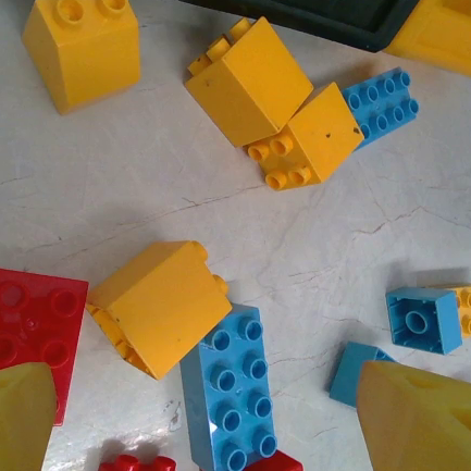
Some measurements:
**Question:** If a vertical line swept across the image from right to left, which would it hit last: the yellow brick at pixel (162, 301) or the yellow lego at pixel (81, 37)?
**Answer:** the yellow lego

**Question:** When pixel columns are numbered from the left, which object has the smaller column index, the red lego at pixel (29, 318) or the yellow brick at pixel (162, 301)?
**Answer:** the red lego

